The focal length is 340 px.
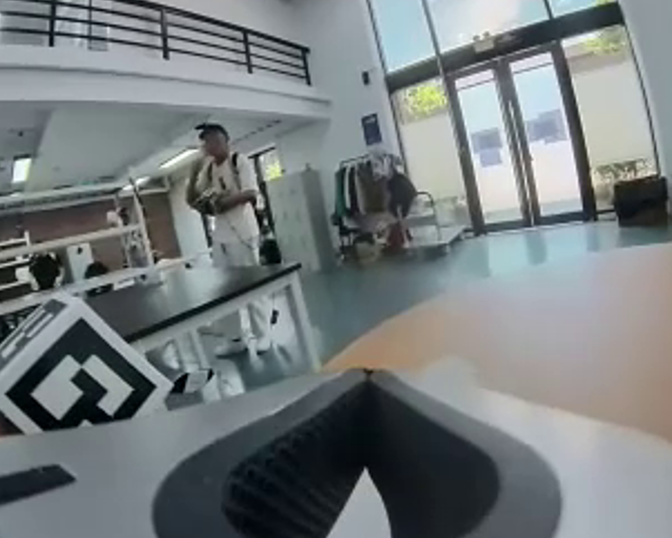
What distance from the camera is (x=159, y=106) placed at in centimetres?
293.5

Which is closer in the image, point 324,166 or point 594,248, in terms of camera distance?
point 594,248

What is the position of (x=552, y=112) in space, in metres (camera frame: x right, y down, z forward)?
(2.654, -1.847, 3.306)

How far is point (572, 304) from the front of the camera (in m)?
0.476

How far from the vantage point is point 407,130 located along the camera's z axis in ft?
14.745

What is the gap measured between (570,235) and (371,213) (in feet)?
8.373

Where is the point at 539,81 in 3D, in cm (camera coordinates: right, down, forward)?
(250.3, -225.3, 326.2)

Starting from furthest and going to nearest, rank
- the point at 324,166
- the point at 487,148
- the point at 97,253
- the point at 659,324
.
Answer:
the point at 97,253 → the point at 324,166 → the point at 487,148 → the point at 659,324

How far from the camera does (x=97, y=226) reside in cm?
588.3

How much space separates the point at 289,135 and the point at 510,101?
11.665 feet

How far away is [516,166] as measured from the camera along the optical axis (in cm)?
379.4

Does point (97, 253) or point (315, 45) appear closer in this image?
point (315, 45)

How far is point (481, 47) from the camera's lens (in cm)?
347.6

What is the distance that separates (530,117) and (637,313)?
4179mm

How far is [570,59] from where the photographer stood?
9.616 ft

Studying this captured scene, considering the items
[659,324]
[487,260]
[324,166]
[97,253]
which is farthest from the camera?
[97,253]

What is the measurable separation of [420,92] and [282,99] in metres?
1.950

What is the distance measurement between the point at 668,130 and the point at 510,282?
3963 mm

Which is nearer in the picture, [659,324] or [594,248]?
[659,324]

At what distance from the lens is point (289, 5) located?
4.469m

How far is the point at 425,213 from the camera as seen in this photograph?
4.024 meters

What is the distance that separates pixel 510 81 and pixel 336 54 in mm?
2622

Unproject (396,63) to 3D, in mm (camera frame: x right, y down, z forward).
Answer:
(835, -2948, 4204)
